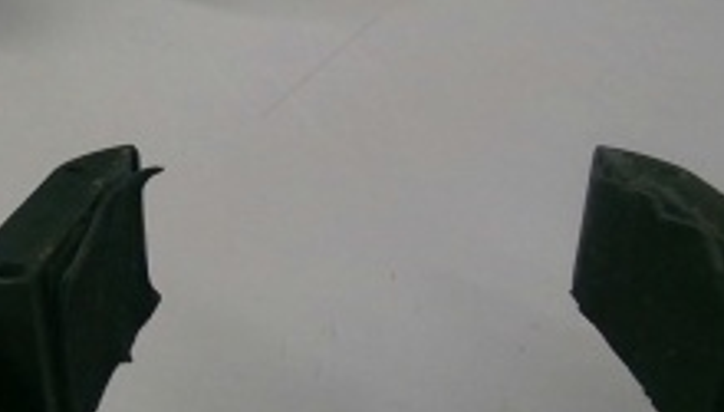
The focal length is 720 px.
Between the spot at pixel x=195, y=294 and the spot at pixel x=389, y=169, what's closest to the camera?
Options: the spot at pixel x=389, y=169 | the spot at pixel x=195, y=294
the spot at pixel x=195, y=294
Where along the depth axis is the spot at pixel x=623, y=242, counting from the camera?
Options: 18.0 centimetres | 9.4 centimetres
9.4 centimetres
distance camera the spot at pixel x=485, y=67
Options: 25.1 centimetres | 17.1 centimetres | 37.0 centimetres
25.1 centimetres
whether the spot at pixel x=656, y=304 is farther from the viewer than the spot at pixel x=337, y=344
Options: No | Yes
No
From this vantage point, how far off is the spot at pixel x=304, y=117?
Options: 24.1 centimetres | 11.2 centimetres | 5.3 centimetres
24.1 centimetres
